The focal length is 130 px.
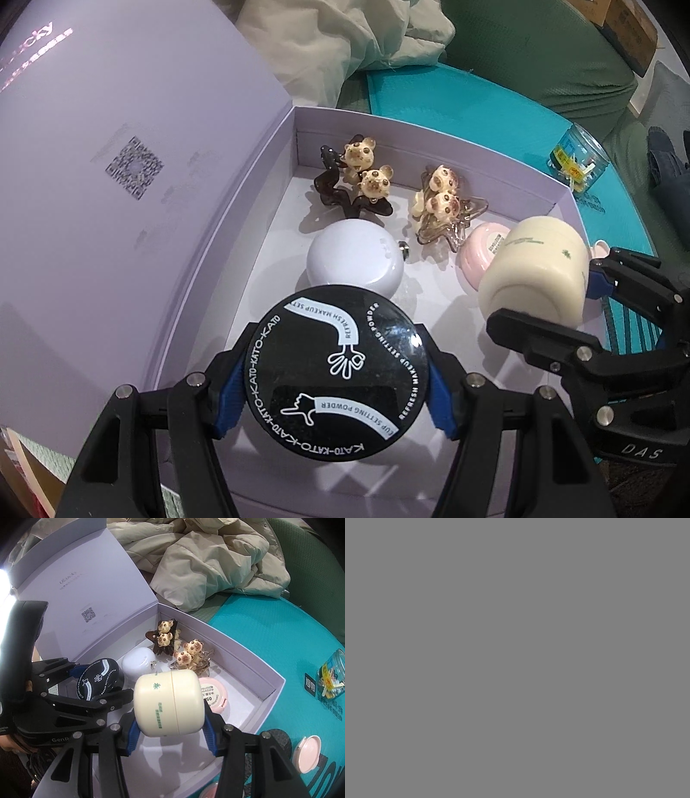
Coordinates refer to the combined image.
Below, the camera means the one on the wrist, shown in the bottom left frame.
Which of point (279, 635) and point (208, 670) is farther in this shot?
point (279, 635)

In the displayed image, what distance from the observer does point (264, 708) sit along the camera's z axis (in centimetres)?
10.8

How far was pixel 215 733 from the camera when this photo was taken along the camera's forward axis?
0.071m

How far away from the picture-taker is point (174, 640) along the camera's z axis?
191 mm

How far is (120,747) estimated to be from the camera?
6.2cm

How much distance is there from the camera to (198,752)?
0.126 m

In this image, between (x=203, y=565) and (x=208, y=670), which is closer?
(x=208, y=670)

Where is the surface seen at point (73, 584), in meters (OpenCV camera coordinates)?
(-0.157, -0.132, 0.137)

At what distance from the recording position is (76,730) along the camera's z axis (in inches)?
2.66

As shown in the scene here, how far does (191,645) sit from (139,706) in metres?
0.100

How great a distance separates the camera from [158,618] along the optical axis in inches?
8.90

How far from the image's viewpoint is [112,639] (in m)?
0.195

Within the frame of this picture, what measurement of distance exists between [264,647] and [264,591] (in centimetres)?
19.8

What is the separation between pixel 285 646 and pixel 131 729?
282mm

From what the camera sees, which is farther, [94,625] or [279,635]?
[279,635]

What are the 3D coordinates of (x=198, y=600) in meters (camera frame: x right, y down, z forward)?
(0.057, -0.139, 0.250)

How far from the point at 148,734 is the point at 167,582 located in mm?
260
